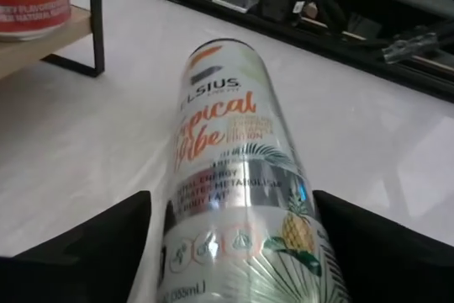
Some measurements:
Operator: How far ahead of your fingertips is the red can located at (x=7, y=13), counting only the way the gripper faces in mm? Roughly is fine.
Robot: 35 mm
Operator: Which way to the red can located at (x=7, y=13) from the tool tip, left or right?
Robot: left
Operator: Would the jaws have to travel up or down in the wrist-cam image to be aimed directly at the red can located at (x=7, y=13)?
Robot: up
